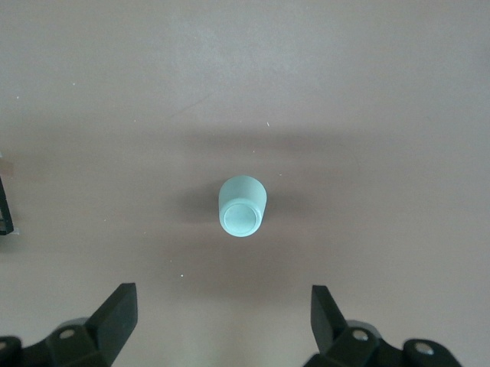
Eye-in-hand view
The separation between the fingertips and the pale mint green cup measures 9.6 inches.
